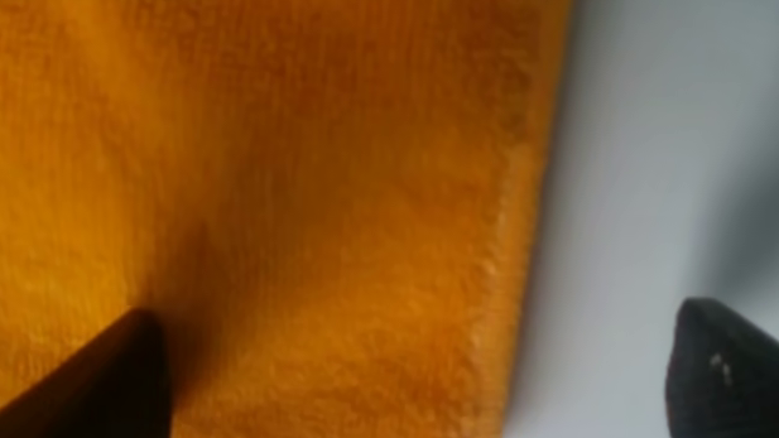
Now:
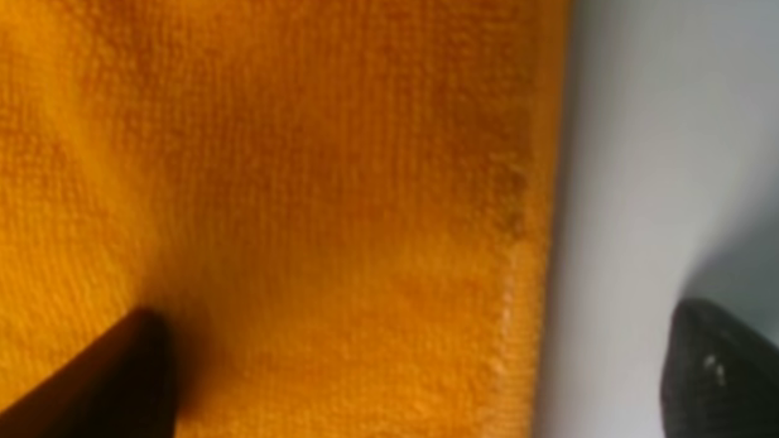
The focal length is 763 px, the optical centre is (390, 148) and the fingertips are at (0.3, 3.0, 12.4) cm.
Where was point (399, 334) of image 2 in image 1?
[397, 236]
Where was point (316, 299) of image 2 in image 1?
[320, 199]
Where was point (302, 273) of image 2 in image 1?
[310, 166]
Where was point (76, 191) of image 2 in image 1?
[77, 74]
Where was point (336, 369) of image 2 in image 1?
[336, 270]
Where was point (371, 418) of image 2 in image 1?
[365, 315]
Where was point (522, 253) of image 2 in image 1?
[521, 155]
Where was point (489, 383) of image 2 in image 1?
[481, 283]
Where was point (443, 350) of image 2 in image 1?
[439, 252]
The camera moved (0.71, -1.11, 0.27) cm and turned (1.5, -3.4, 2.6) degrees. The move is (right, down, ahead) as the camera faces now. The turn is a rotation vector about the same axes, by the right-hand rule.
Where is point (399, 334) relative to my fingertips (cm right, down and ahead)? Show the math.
In image 1: (397, 236)
Lens distortion: small
Without the rotation = (397, 236) rotated by (-1.5, 3.4, -2.6) degrees = (447, 255)
Shift in y = 255 - 334 = -79 px
Pixels from centre = 255 - 148 = 107 px
Depth = (focal length · move down - pixels from centre · move ahead) / shift = (763 · (-1.11) - 107 · 0.27) / (-79) = (-846.93 - 28.89) / (-79) = -875.82 / (-79) = 11.1 cm
Right of the camera = (x - centre x) · depth / focal length = (399 - 390) · 11.1 / 763 = 0.1 cm
Down from the camera = (y - centre y) · depth / focal length = (334 - 148) · 11.1 / 763 = 2.7 cm
From the fingertips = (right, down, depth) - fingertips = (0.1, 2.7, 11.1) - (0.3, 3.0, 12.4) = (-0.2, -0.3, -1.3) cm
Would the fingertips close on that exact spot? yes
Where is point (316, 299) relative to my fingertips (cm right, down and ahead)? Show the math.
In image 1: (320, 199)
Lens distortion: small
Without the rotation = (320, 199) rotated by (-1.5, 3.4, -2.6) degrees = (368, 221)
Shift in y = 221 - 299 = -78 px
Pixels from centre = 221 - 148 = 73 px
Depth = (focal length · move down - pixels from centre · move ahead) / shift = (763 · (-1.11) - 73 · 0.27) / (-78) = (-846.93 - 19.71) / (-78) = -866.64 / (-78) = 11.1 cm
Right of the camera = (x - centre x) · depth / focal length = (316 - 390) · 11.1 / 763 = -1.1 cm
Down from the camera = (y - centre y) · depth / focal length = (299 - 148) · 11.1 / 763 = 2.2 cm
From the fingertips = (right, down, depth) - fingertips = (-1.1, 2.2, 11.1) - (0.3, 3.0, 12.4) = (-1.4, -0.8, -1.3) cm
Would the fingertips close on that exact spot? maybe
